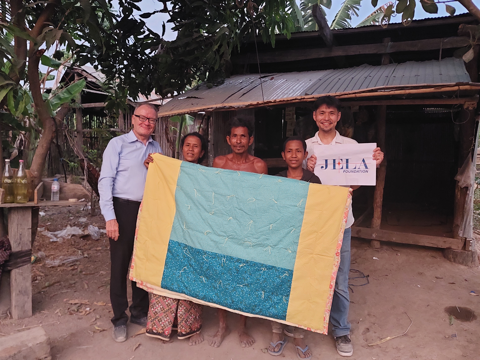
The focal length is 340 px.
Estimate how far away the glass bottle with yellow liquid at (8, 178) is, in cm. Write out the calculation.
Edge pixels: (7, 159), (7, 203)
Actual size: about 38.3 cm
Apparent size = 203 - 159 = 44 px
Depth = focal length * actual size / apparent size = 340 * 38.3 / 44 = 296.0 cm
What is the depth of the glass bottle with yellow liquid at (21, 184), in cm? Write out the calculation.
Edge pixels: (20, 159), (21, 203)
Actual size: about 38.1 cm
Apparent size = sqrt((21 - 20)^2 + (203 - 159)^2) = 44 px
Depth = focal length * actual size / apparent size = 340 * 38.1 / 44 = 294.4 cm
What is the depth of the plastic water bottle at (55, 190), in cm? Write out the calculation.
Edge pixels: (56, 177), (54, 201)
Actual size: about 21.4 cm
Apparent size = sqrt((56 - 54)^2 + (201 - 177)^2) = 24 px
Depth = focal length * actual size / apparent size = 340 * 21.4 / 24 = 303.2 cm
